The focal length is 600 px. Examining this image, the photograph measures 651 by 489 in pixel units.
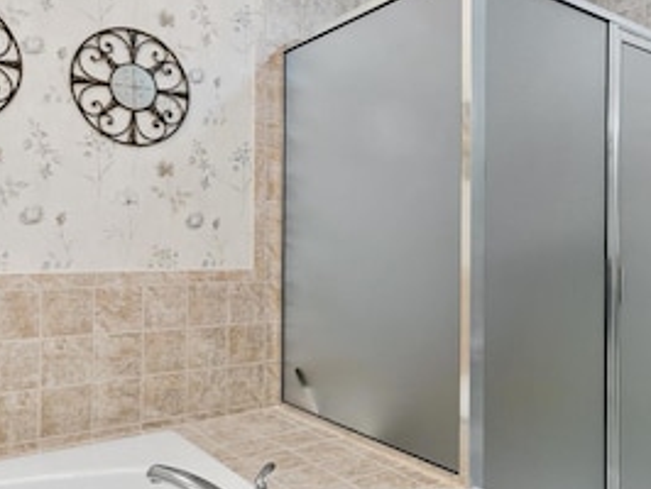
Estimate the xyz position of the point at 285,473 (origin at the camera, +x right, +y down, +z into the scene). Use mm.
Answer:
(-97, 594, 1570)

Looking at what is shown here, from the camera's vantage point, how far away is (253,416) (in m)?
2.03

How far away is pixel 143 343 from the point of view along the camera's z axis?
1867mm

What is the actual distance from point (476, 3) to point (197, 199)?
1.05 m

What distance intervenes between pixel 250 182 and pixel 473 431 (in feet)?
3.65

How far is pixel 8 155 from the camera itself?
5.49 ft

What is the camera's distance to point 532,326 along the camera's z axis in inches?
62.7

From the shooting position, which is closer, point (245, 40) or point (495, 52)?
point (495, 52)

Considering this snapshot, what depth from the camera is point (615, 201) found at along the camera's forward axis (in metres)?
1.79

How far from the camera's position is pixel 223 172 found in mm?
2028

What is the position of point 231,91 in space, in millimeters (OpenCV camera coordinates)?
(-309, -518, 2040)

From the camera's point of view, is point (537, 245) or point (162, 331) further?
point (162, 331)

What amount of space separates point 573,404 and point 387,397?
536 mm

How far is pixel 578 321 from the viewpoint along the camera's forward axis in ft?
5.57

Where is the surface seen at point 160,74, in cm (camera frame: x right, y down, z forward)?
(-51, -53, 190)

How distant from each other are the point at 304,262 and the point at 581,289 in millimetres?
879

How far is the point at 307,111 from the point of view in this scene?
2026mm

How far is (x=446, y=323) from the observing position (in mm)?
1525

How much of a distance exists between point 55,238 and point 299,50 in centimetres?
99

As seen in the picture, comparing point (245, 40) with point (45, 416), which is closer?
point (45, 416)

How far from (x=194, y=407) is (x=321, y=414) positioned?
41 centimetres
